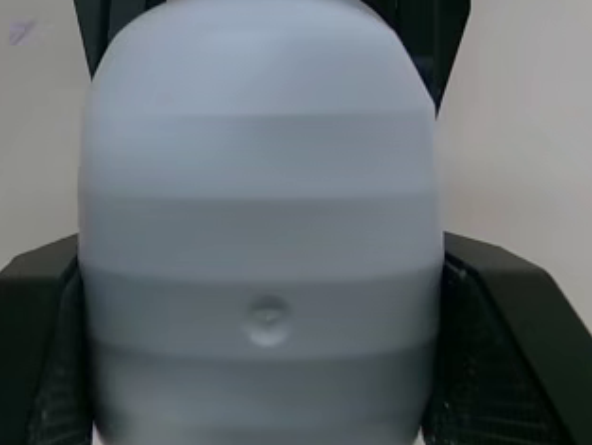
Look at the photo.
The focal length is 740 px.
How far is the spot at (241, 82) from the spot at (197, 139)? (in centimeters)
0.7

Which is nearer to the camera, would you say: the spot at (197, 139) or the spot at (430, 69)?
spot at (197, 139)

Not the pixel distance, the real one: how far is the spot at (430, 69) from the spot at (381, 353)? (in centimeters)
7.6

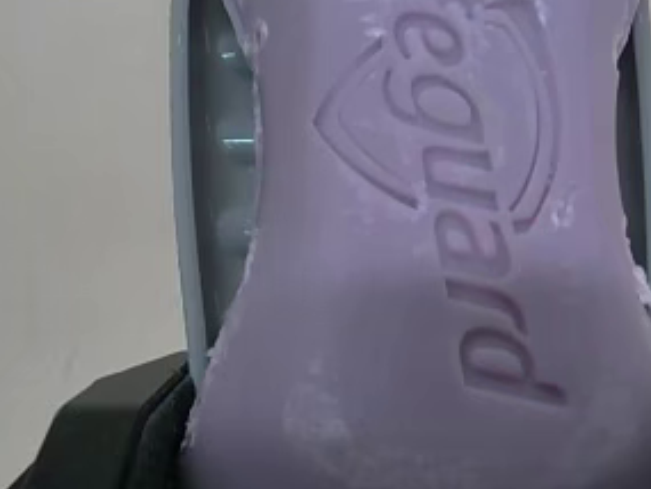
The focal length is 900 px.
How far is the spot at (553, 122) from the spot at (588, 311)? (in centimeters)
1.7

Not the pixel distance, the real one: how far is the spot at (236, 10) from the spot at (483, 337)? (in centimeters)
4.1

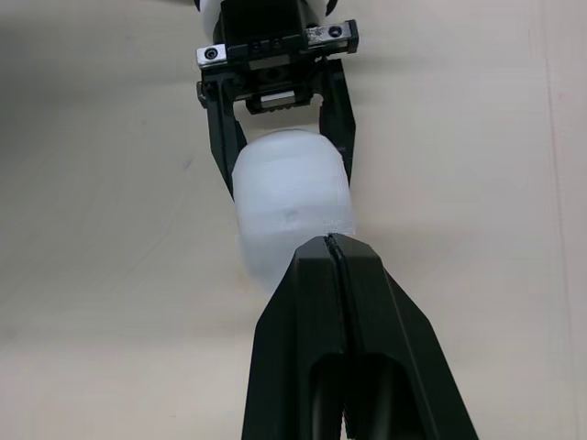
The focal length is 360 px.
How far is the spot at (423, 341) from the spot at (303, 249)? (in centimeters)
3.2

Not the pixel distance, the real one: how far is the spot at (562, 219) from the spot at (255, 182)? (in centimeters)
23.4

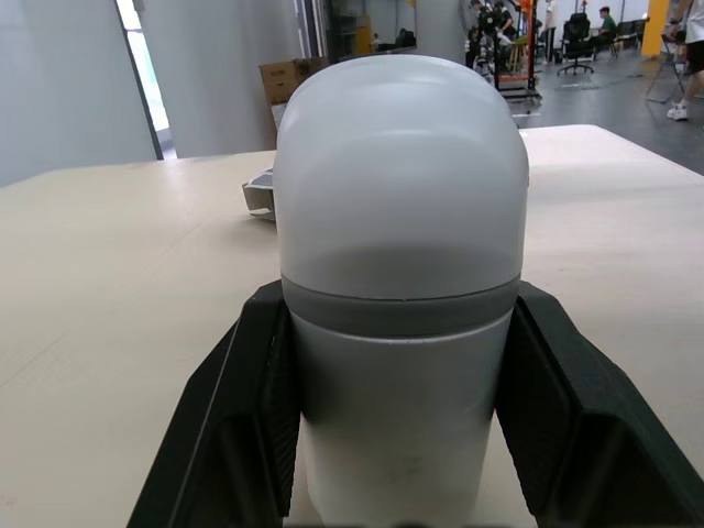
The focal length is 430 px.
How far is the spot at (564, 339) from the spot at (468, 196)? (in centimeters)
2.8

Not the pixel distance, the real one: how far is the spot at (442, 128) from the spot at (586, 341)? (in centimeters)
4.0

